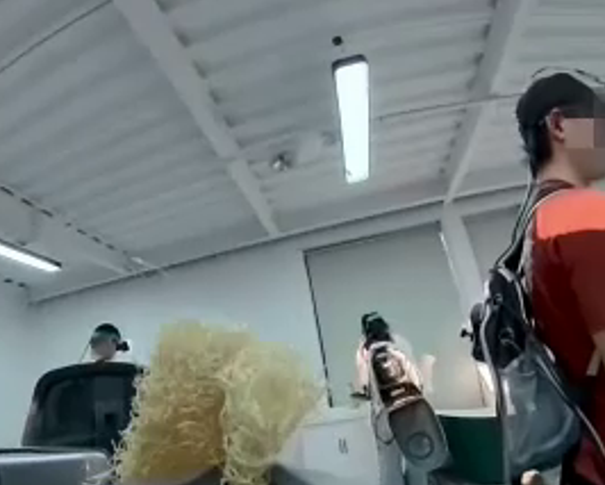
<question>Depth estimate for the spot at pixel column 203, row 274, please. Give it in m.</question>
<answer>Approx. 3.98m</answer>
<question>If I'm looking through this camera, how far away is the spot at pixel column 3, row 242 in m?</question>
<answer>Approx. 2.37m</answer>
<question>does the spot at pixel column 83, row 365 sit further than 0.5m away from the lens</question>
<answer>Yes</answer>
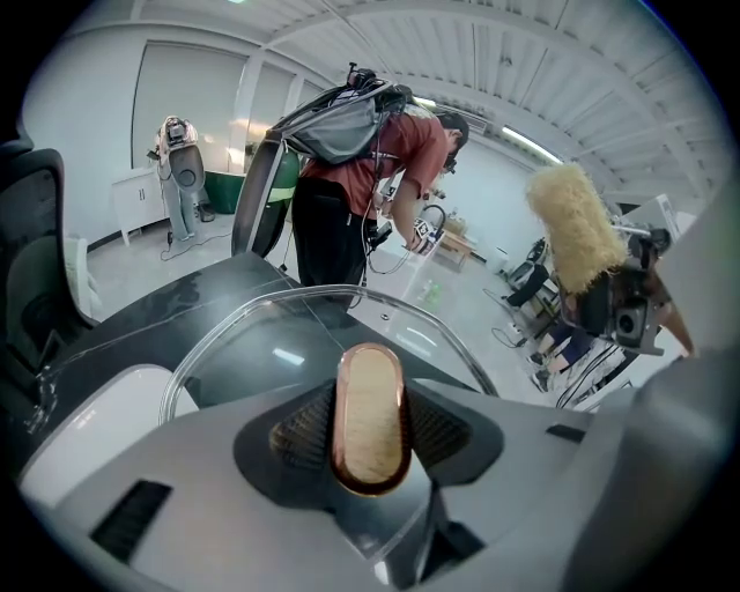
<question>Depth estimate for the spot at pixel column 466, row 171, please. Give it in m.</question>
<answer>Approx. 3.06m</answer>
<question>If I'm looking through this camera, how far away is the spot at pixel column 232, row 341 in m?</question>
<answer>Approx. 0.15m</answer>
<question>does the spot at pixel column 343, row 252 sit further than 0.24m away from the lens</question>
<answer>Yes</answer>
